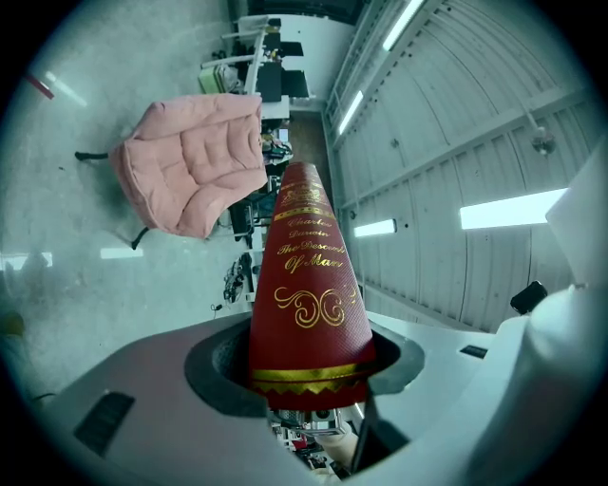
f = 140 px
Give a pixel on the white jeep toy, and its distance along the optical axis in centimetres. not in the image
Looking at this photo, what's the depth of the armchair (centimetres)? 64.0
